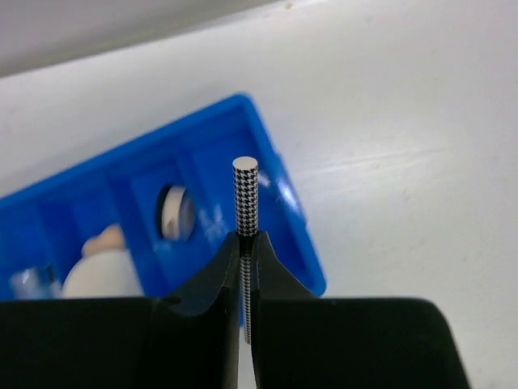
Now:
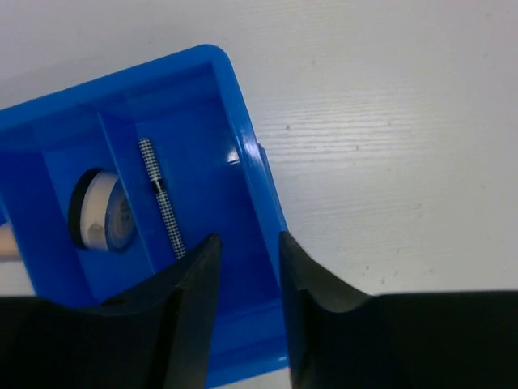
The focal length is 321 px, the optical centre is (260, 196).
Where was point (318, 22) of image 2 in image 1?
[314, 69]
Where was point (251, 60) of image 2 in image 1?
[269, 101]
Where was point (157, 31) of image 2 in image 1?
[202, 90]
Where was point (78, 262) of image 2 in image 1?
[156, 258]
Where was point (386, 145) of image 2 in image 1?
[377, 149]
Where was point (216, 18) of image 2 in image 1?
[242, 76]
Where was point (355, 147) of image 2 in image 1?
[353, 153]
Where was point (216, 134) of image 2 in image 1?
[249, 156]
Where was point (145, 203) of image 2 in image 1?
[203, 207]
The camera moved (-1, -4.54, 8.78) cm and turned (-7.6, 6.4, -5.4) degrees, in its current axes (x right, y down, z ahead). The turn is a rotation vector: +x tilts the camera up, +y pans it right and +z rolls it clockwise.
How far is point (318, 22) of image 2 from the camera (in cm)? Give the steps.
Same point in image 1: (314, 69)
Lens distortion: small
With the camera's turn undone = (314, 69) rotated by (7.6, -6.4, 5.4) degrees = (294, 24)
Disparity in x = 294 - 318 = -24 px
Pixels from centre = 294 - 260 = 34 px
Depth = (focal length · move right - pixels from centre · move ahead) / disparity = (321 · (-1) - 34 · 8.78) / (-24) = (-321 - 298.52) / (-24) = -619.52 / (-24) = 25.8 cm
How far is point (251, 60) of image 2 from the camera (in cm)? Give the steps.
Same point in image 1: (269, 101)
Lens distortion: small
With the camera's turn undone = (269, 101) rotated by (7.6, -6.4, 5.4) degrees = (244, 52)
Disparity in y = 52 - 60 = -8 px, too small to triangulate
Estimated depth ≈ 26.2 cm
